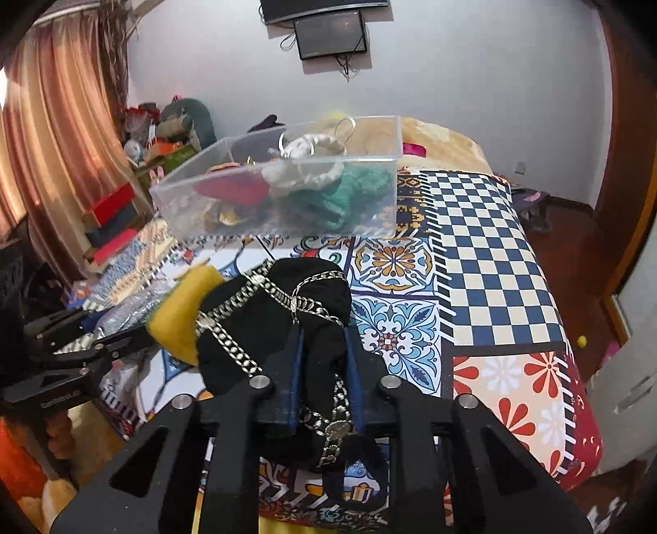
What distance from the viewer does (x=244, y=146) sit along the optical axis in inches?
12.96

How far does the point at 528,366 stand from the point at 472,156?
76.6 cm

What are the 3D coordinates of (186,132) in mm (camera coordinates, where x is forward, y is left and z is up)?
(1435, 964, 1001)

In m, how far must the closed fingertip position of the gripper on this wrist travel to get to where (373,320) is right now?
0.041

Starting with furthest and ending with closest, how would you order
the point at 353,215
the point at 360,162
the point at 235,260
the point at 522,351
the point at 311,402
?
the point at 235,260 → the point at 353,215 → the point at 360,162 → the point at 522,351 → the point at 311,402

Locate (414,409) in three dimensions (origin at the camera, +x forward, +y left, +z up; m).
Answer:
(0.060, -0.026, -0.038)

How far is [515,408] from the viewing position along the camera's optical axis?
9.1 centimetres

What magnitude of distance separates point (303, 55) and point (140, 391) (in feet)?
5.396

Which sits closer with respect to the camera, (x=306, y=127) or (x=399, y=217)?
(x=399, y=217)

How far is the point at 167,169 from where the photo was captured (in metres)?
1.337

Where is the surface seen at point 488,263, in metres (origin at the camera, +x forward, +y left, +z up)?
(0.166, -0.130, 0.007)

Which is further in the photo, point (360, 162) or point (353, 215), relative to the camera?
point (353, 215)

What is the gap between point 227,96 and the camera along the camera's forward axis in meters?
1.376

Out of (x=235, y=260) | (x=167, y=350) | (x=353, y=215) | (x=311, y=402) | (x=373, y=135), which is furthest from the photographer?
(x=373, y=135)

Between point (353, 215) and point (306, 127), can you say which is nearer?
point (353, 215)

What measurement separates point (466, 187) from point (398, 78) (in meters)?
1.399

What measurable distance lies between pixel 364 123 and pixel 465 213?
6.44 inches

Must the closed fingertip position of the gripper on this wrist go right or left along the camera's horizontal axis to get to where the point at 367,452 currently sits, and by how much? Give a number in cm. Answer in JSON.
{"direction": "right", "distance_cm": 1.9}

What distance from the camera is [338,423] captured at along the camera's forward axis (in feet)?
0.265

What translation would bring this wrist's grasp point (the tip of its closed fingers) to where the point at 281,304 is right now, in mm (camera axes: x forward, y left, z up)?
(11, 23, 19)

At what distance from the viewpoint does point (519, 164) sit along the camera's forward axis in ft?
4.060

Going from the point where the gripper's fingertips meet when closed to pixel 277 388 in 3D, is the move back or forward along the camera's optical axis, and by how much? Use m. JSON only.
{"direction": "back", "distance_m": 0.055}

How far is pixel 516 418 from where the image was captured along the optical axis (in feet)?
0.287

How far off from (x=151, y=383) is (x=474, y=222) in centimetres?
30.1

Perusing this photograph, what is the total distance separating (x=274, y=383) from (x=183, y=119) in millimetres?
1941

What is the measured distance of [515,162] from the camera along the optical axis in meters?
1.241

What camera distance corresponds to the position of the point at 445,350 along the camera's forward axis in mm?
130
